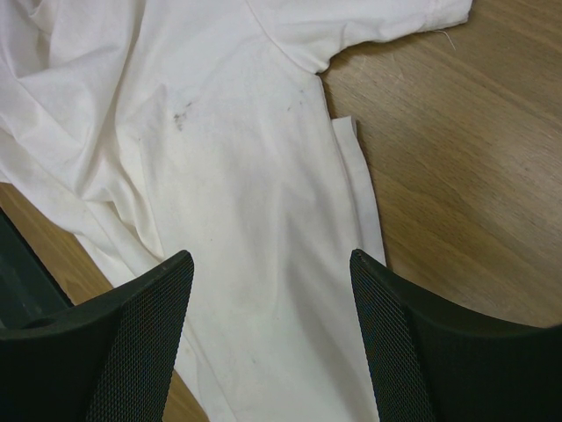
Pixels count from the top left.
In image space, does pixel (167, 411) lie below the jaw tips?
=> yes
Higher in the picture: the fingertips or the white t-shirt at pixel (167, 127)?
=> the white t-shirt at pixel (167, 127)
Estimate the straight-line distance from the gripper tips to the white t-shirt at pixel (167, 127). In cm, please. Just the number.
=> 15.2
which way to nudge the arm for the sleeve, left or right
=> right
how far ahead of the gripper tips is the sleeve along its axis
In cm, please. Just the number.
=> 14.0
